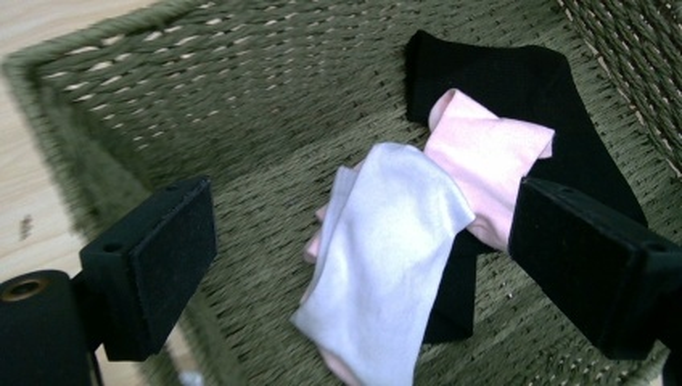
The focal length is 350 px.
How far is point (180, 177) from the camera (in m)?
0.23
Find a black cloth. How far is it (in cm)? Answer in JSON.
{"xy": [517, 79], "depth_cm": 28.1}
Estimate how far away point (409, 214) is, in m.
0.22
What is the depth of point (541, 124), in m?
0.28
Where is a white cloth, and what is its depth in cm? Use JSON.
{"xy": [361, 316], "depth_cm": 20.7}
